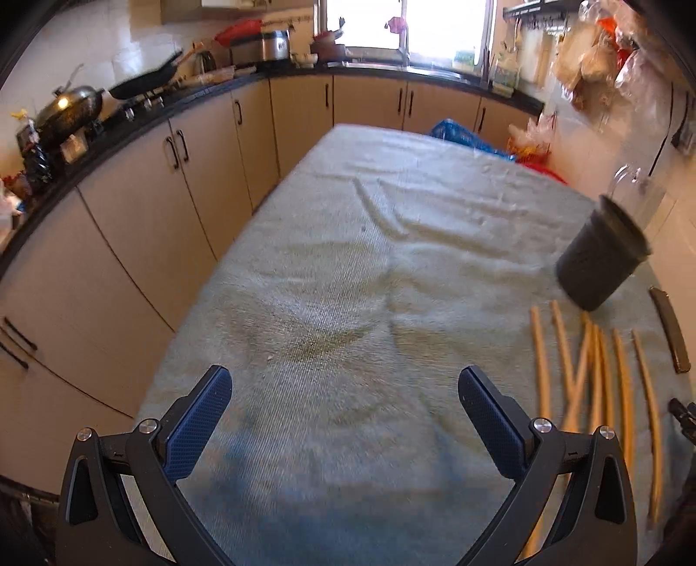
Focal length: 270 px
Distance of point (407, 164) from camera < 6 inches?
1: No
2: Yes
1
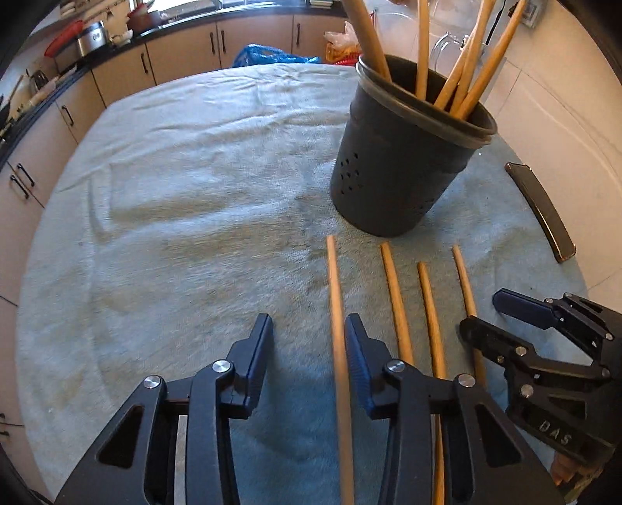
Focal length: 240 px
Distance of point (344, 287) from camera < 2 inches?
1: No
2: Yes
1
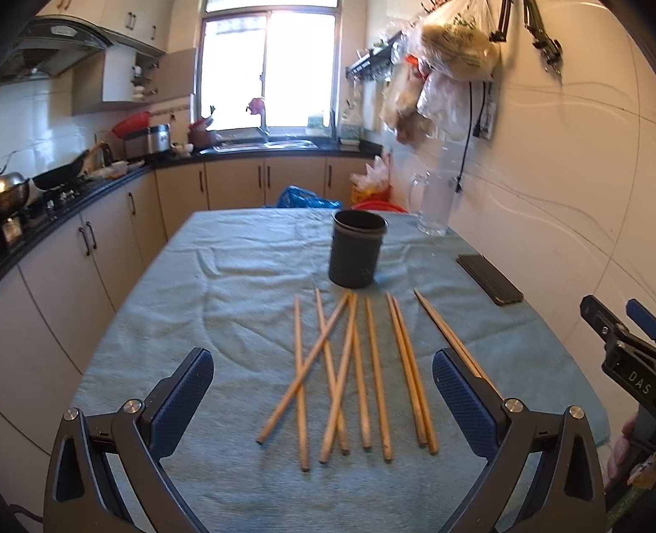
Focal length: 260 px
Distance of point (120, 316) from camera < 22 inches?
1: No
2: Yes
2
